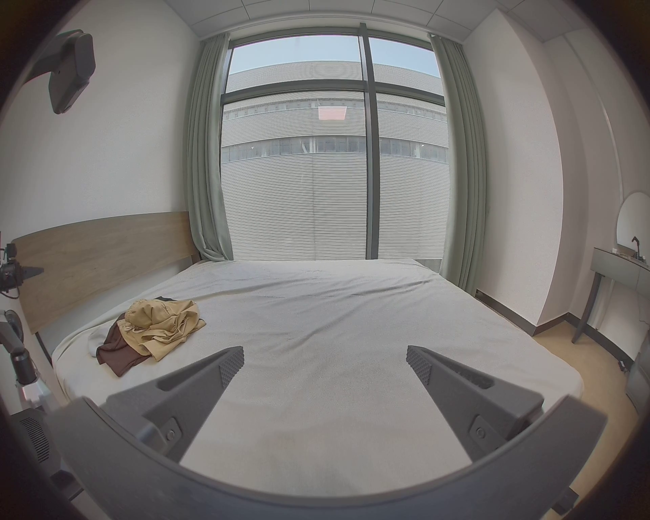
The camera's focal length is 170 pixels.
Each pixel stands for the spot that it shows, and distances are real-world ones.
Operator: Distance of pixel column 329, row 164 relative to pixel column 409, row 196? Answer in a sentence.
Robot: I get 0.764m.
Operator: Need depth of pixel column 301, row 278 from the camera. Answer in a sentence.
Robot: Pixel column 301, row 278 sits about 1.063m away.
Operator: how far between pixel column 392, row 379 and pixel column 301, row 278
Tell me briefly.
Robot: Straight line: 0.786m.
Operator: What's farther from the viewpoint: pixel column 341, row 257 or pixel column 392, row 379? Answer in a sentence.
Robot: It would be pixel column 341, row 257.
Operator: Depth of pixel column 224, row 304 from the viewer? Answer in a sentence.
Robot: I'd say 0.731m.
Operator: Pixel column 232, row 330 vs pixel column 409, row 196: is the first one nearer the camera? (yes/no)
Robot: Yes.
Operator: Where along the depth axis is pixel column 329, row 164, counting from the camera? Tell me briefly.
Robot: About 1.433m.
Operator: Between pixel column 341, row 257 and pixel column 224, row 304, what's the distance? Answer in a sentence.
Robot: My estimate is 1.130m.
